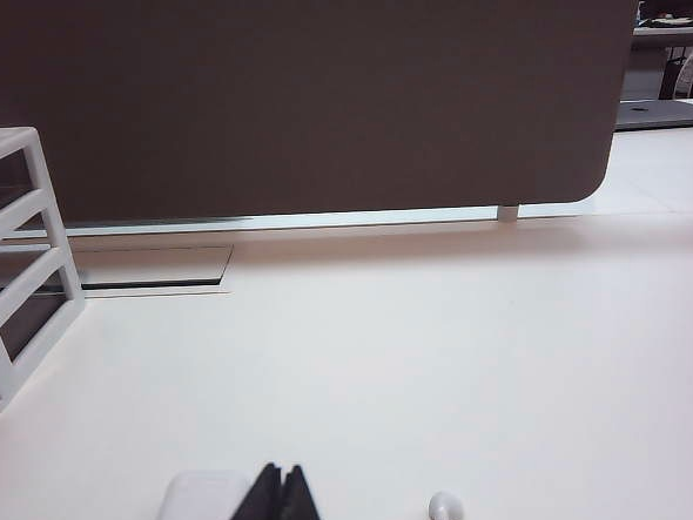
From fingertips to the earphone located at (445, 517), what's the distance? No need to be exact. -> Approx. 0.20 m.
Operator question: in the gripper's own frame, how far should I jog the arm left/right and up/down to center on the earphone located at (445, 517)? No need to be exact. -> 0.06 m right / 0.16 m down.
